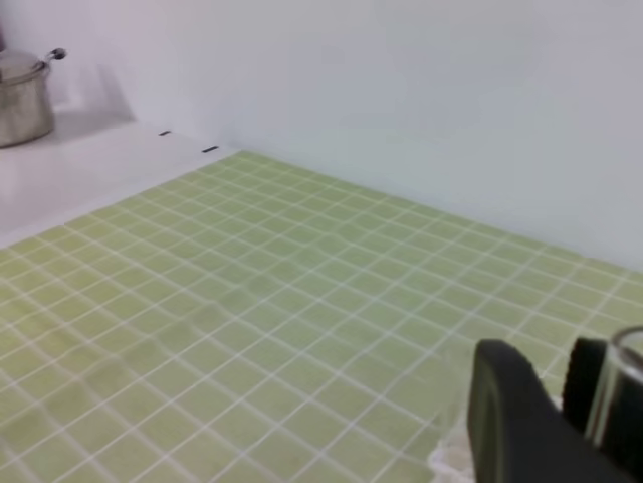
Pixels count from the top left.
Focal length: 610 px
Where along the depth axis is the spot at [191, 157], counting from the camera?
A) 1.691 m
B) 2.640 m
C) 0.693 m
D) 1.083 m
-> D
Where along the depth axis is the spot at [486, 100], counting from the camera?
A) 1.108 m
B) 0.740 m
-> B
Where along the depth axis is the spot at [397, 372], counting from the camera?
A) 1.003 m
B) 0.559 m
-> B
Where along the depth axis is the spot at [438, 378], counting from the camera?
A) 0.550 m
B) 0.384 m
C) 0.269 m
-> A
